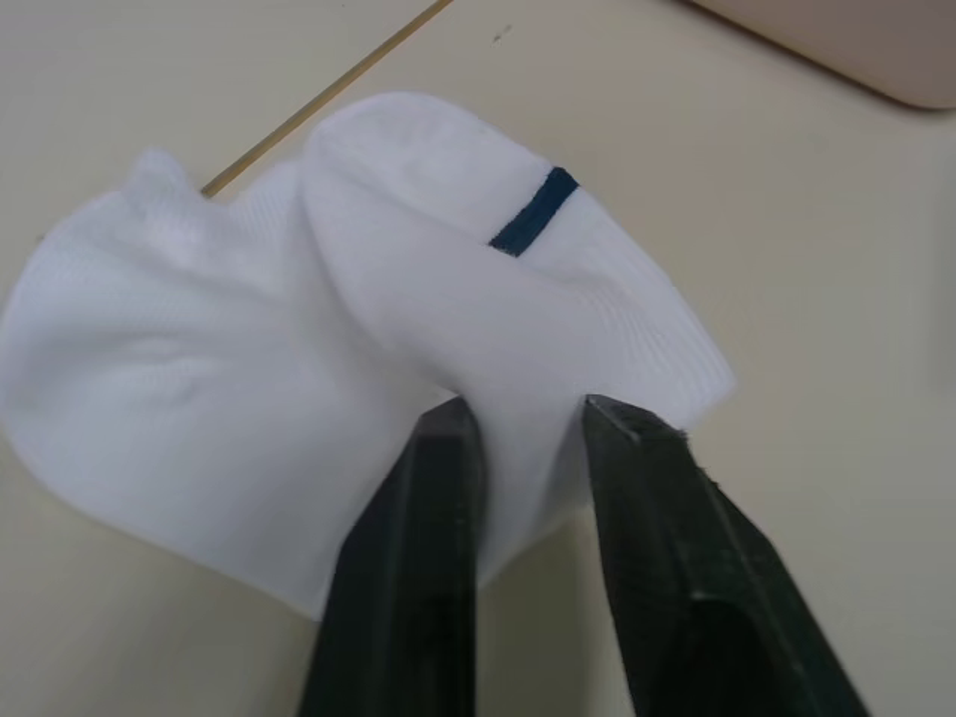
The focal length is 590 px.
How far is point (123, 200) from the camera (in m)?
0.13
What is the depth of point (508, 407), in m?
0.09
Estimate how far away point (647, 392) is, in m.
0.11
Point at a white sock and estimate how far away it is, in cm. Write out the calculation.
Location: (220, 372)
Endpoints: (110, 524), (565, 177)
Span in pixels = √((565 − 110)² + (524 − 177)²) = 572 px
Actual span ≈ 12.2 cm
Distance from the camera = focal length × actual span / span in pixels = 590 × 12.2 / 572 = 12.6 cm
